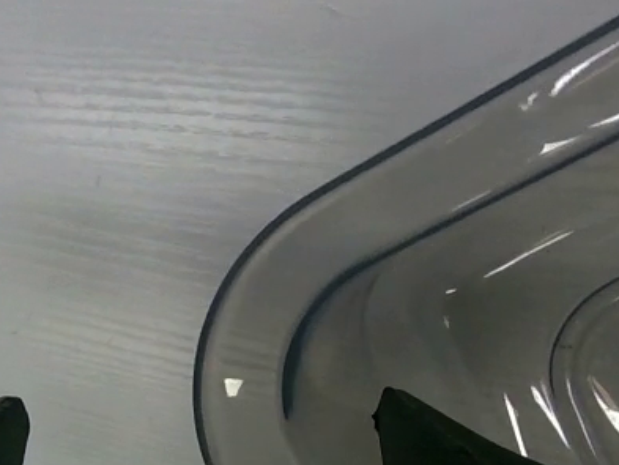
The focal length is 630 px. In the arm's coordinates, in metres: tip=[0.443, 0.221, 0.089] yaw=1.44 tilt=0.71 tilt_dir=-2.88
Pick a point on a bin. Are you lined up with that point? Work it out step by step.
Bin: at (248, 345)
Where the gripper would land if lowered straight down: (258, 350)
Gap right in the picture ≈ -0.004 m
Gap up in the picture ≈ 0.000 m
Picture right, in the arm's axes = (cos(yaw), sin(yaw)) = (cos(1.44), sin(1.44)) = (0.130, 0.991)
Picture up, in the arm's axes = (-sin(yaw), cos(yaw)) = (-0.991, 0.130)
Move = gap right · picture right + gap up · picture up = -0.004 · (0.130, 0.991) + 0.000 · (-0.991, 0.130) = (-0.001, -0.004) m
New position = tip + move = (0.443, 0.221) + (-0.001, -0.004) = (0.442, 0.217) m
Distance to move = √((-0.001)² + (-0.004)²) = 0.004 m
Lined up (within 0.02 m)? 0.004 < 0.02, so yes
